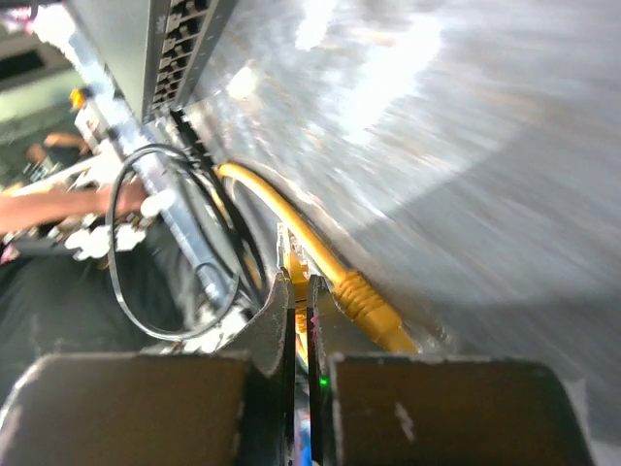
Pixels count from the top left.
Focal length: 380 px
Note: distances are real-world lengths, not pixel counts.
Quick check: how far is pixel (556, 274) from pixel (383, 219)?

Around 43mm, point to point.

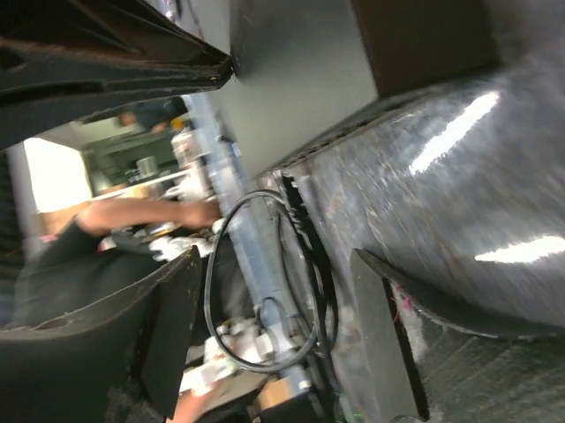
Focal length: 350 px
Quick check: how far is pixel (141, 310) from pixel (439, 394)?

Around 69mm, point to point.

